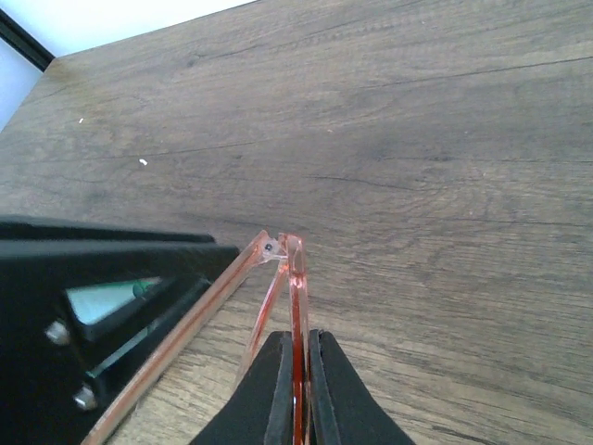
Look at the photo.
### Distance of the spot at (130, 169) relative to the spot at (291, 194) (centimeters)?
20.4

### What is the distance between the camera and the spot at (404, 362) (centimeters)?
19.0

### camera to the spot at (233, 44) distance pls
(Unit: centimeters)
41.5

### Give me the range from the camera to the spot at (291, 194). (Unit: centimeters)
27.5

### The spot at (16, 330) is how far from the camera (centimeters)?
8.4

